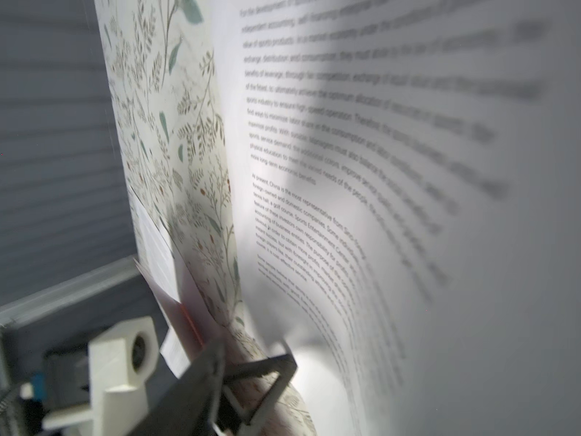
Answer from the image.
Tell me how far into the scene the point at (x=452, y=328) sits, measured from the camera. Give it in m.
Approx. 0.096 m

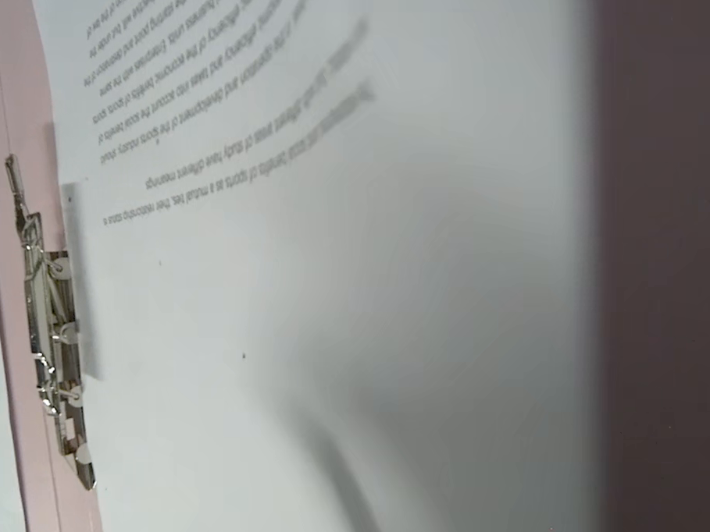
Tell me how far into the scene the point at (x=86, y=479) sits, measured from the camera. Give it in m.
Approx. 0.202 m

